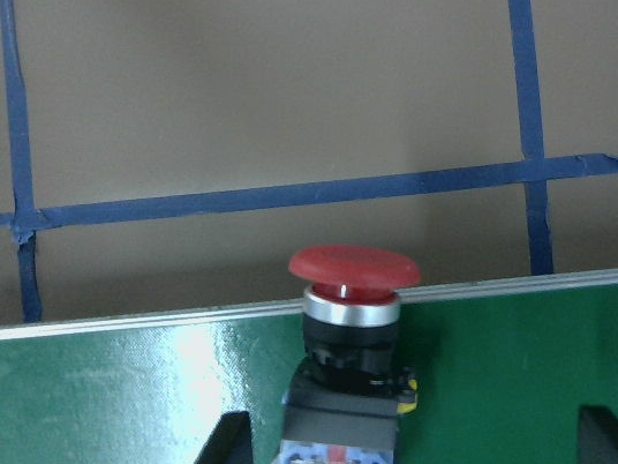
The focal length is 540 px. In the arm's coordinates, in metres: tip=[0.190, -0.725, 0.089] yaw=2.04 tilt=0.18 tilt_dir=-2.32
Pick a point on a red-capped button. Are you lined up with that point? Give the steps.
Red-capped button: at (347, 272)
Spot straight below the gripper: (410, 412)
Error right in the image ≈ -0.019 m
Error up in the image ≈ 0.044 m
Image right, in the arm's axes = (cos(yaw), sin(yaw)) = (cos(2.04), sin(2.04)) = (-0.452, 0.892)
Image up, in the arm's axes = (-sin(yaw), cos(yaw)) = (-0.892, -0.452)
Move = error right * image right + error up * image up = -0.019 * (-0.452, 0.892) + 0.044 * (-0.892, -0.452) = (-0.031, -0.037) m
Goal = tip + move = (0.190, -0.725) + (-0.031, -0.037) = (0.159, -0.762) m
Length of the move = sqrt((-0.031)^2 + (-0.037)^2) = 0.048 m
Lined up (within 0.02 m)? 0.048 >= 0.02, so no
